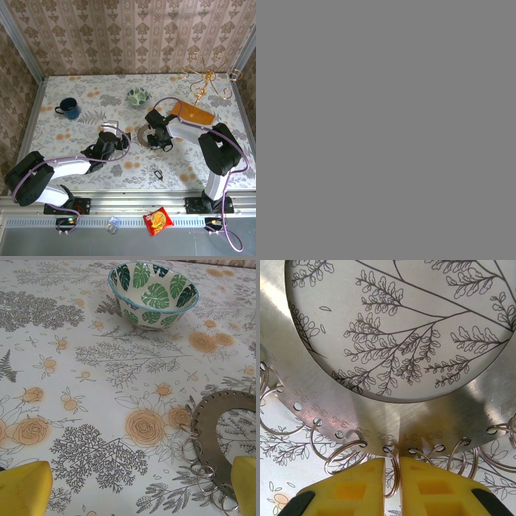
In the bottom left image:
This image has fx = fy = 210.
Could you tell me the side and height adjustment to line the gripper up with the leaf-patterned bowl at x=153, y=293? Measure in centimetres. A rough figure will do. Spell it out.

Two centimetres right, seven centimetres up.

Quick one: fingertip distance to the disc at x=212, y=423? Measure in centimetres. A rough figure will do. Spell it out.

Sixteen centimetres.

14 centimetres forward along the gripper axis — would that still leave it short of the leaf-patterned bowl at x=153, y=293? True or false?

True.

